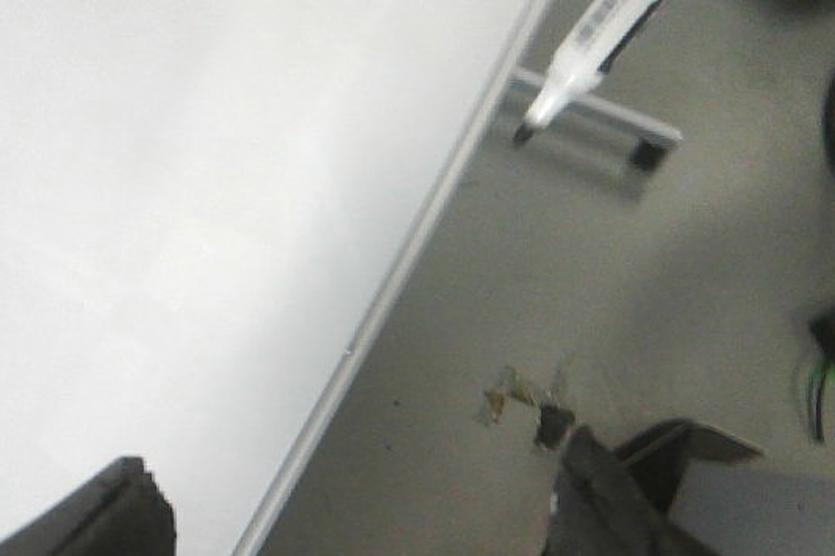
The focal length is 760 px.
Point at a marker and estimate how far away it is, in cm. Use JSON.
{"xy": [601, 35], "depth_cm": 19.1}
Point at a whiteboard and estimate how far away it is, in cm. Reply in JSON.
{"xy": [146, 217], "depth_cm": 36.8}
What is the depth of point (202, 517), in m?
0.432
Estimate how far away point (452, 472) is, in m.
1.145
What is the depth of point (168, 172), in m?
0.370
